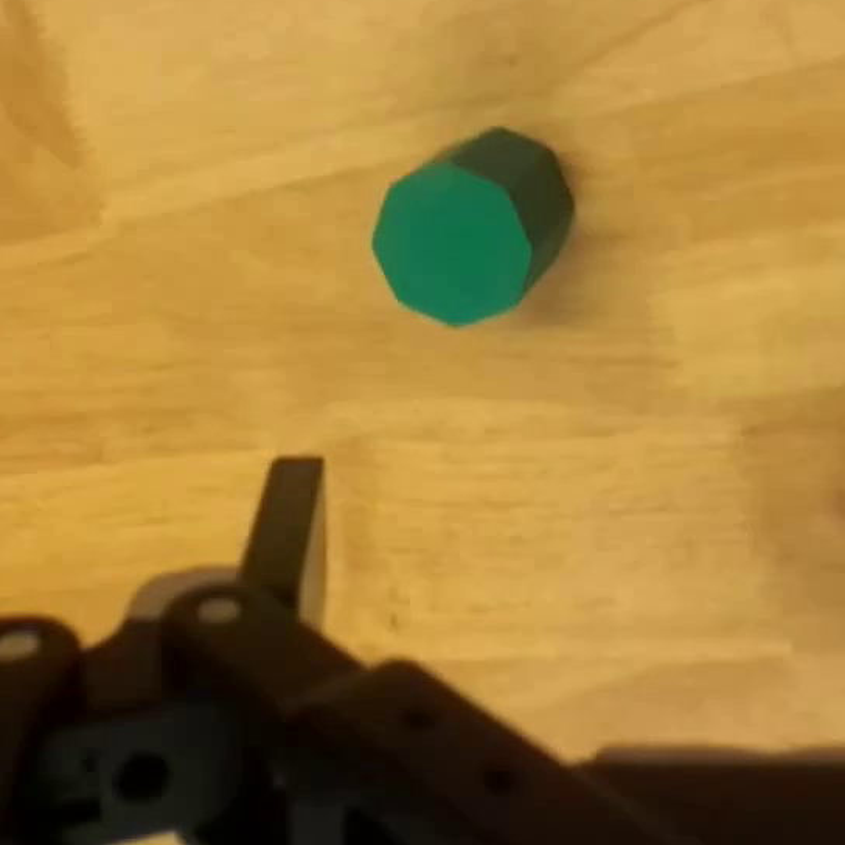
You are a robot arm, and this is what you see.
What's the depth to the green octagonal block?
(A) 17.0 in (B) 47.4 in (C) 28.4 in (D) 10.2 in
(D) 10.2 in
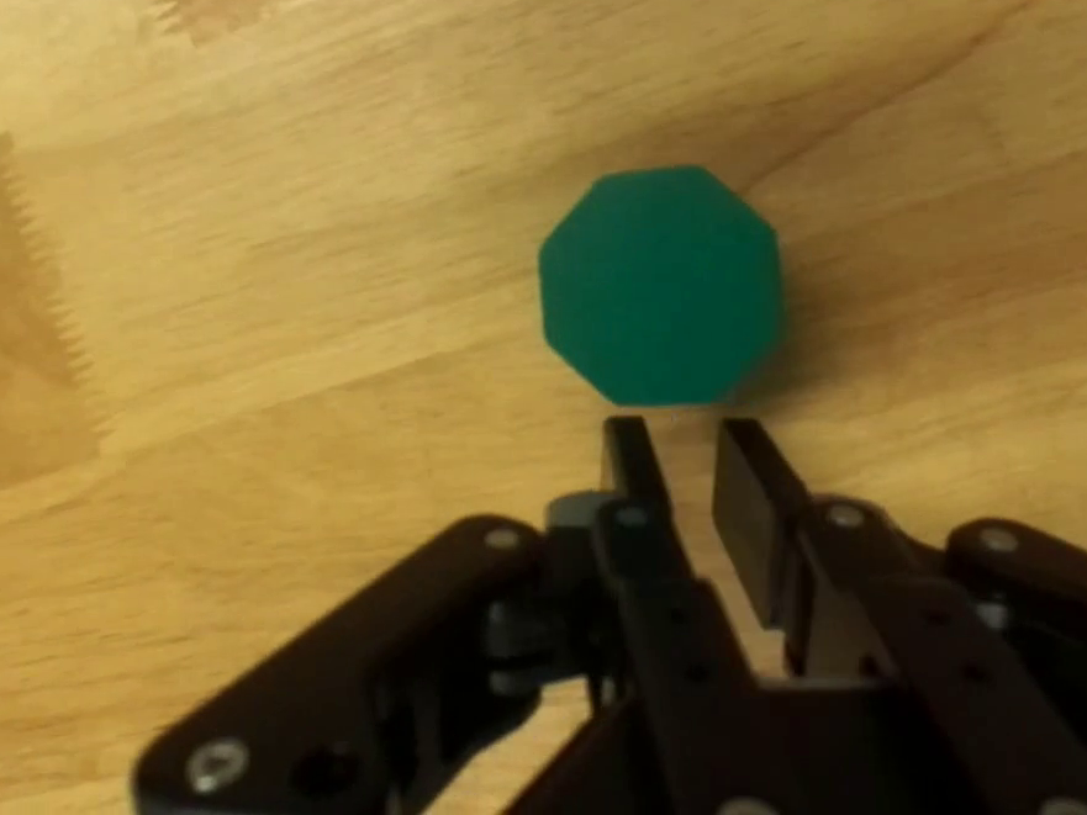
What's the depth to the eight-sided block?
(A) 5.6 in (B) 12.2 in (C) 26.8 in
(A) 5.6 in
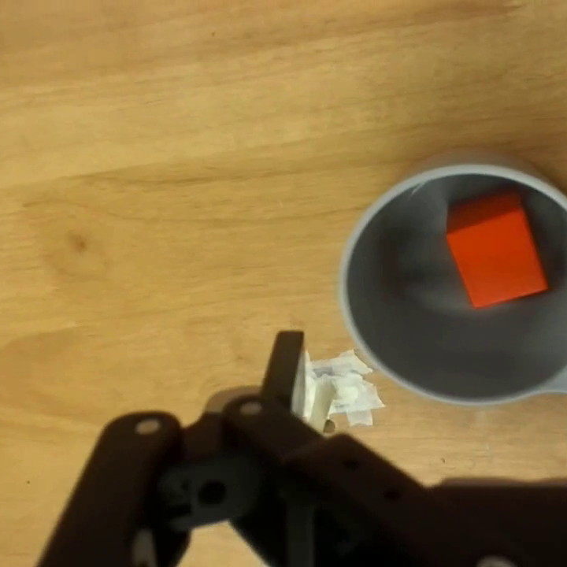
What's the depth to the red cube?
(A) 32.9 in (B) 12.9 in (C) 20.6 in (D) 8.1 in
(D) 8.1 in
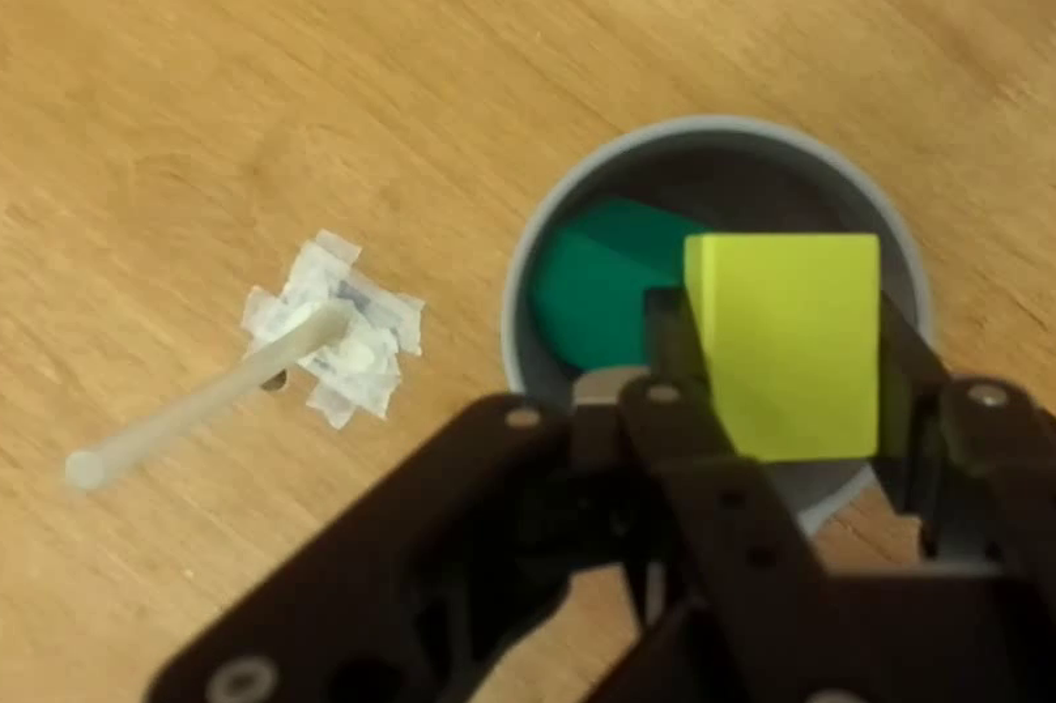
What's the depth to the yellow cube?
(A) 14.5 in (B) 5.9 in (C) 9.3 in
(B) 5.9 in
